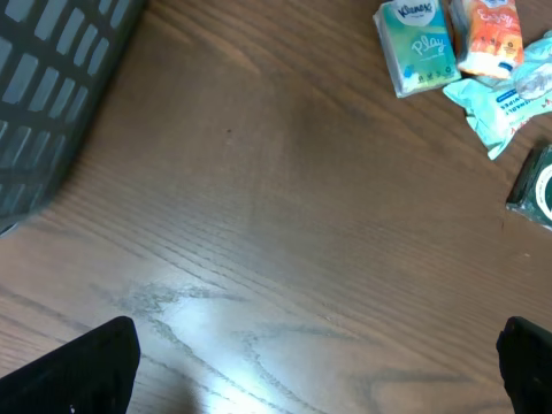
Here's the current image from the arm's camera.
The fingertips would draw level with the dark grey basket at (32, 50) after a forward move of 5.0 in.
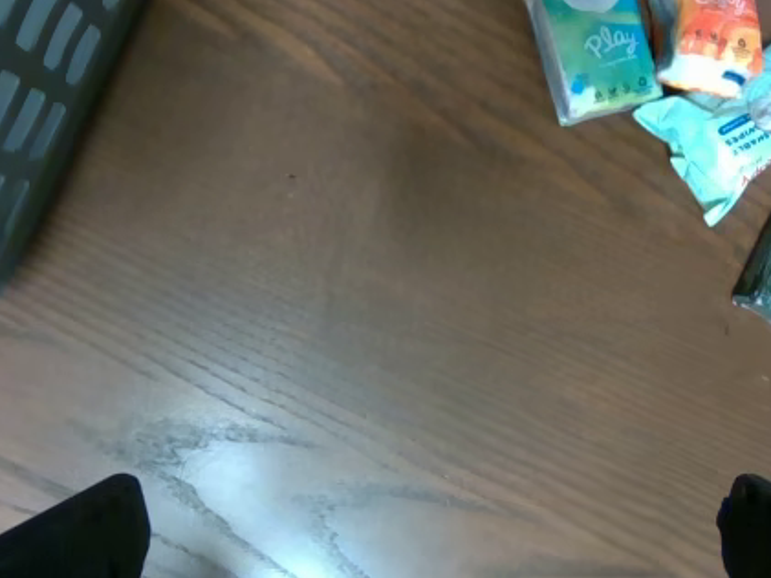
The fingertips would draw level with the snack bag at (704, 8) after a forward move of 9.9 in.
